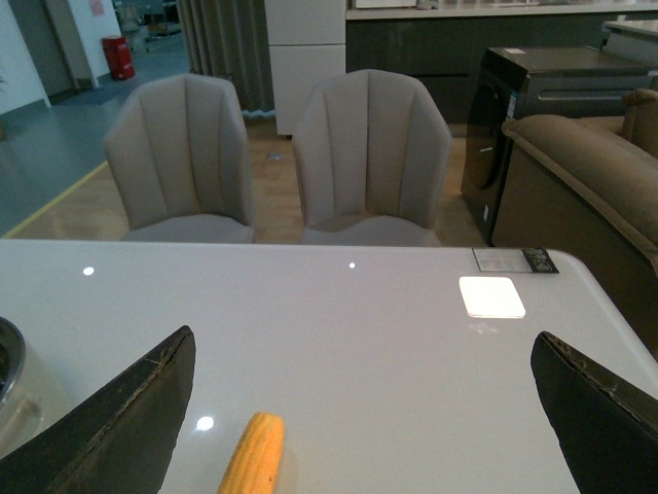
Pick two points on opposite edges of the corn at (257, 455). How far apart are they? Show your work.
Actual size ~ 4.4 cm
Edges: (235, 451), (280, 461)
Size in the image = sqrt((280 - 235)**2 + (461 - 451)**2) = 46 px
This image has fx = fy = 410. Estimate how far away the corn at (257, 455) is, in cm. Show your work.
Depth = focal length * actual size / size in the image = 410 * 4.4 / 46 = 39.2 cm
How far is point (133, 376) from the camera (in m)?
0.079
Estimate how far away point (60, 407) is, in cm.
41.1
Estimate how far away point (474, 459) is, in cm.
43.3
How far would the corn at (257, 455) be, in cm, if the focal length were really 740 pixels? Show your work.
Depth = focal length * actual size / size in the image = 740 * 4.4 / 46 = 70.8 cm
